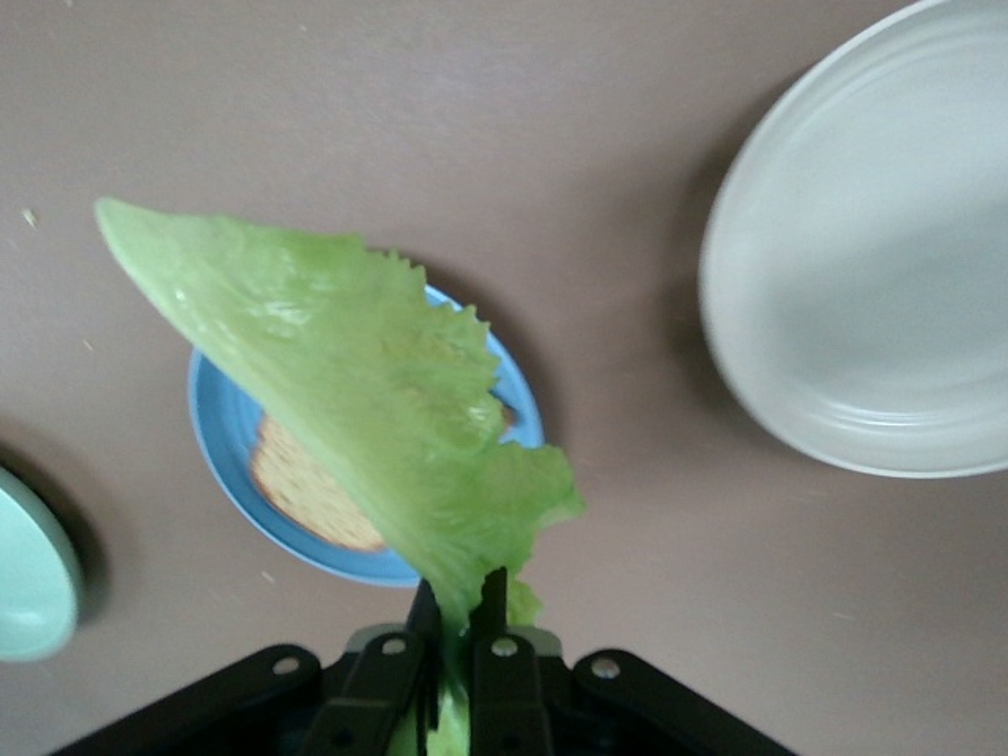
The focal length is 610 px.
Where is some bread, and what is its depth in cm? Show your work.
Position in the image: (295, 484)
Edges: (257, 444), (360, 550)
Span in the image = √((360 − 257)² + (550 − 444)²) = 148 px
True span ≈ 8.9 cm
Distance from the camera = focal length × true span ÷ span in the image = 610 × 8.9 ÷ 148 = 36.7 cm
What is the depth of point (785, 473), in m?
0.333
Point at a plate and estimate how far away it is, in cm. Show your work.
Position in the image: (856, 255)
Edges: (853, 40), (853, 468)
Span in the image = 468 − 40 = 428 px
True span ≈ 19.3 cm
Distance from the camera = focal length × true span ÷ span in the image = 610 × 19.3 ÷ 428 = 27.5 cm
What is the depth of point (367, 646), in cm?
11.8
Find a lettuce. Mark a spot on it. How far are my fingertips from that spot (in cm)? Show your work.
Where the fingertips would meet: pixel (467, 602), depth ≈ 16.4 cm
Lettuce: pixel (320, 323), depth ≈ 12.6 cm
Ahead = object depth − fingertip depth = 12.6 − 16.4 = -3.8 cm
Right of the fingertips ≈ -2.8 cm
Down from the fingertips ≈ -7.1 cm
Straight-line distance = √(ahead² + right² + down²) = √((-3.8)² + (-2.8)² + (-7.1)²) = 8.5 cm
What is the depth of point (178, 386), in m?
0.378
